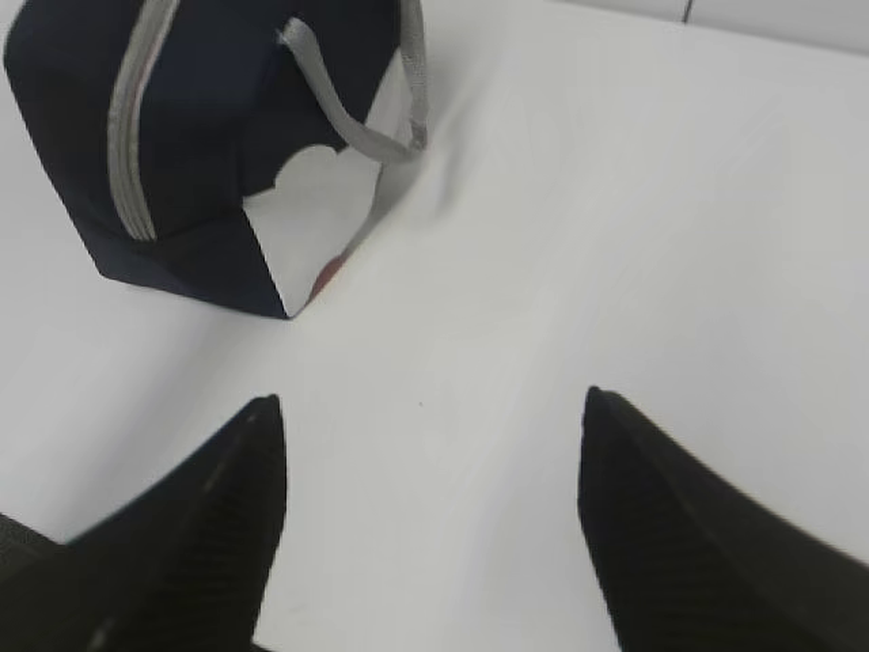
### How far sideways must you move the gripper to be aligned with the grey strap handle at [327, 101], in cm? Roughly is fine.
Best guess: 5 centimeters left.

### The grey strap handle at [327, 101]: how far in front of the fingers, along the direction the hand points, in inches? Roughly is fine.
Close to 10 inches.

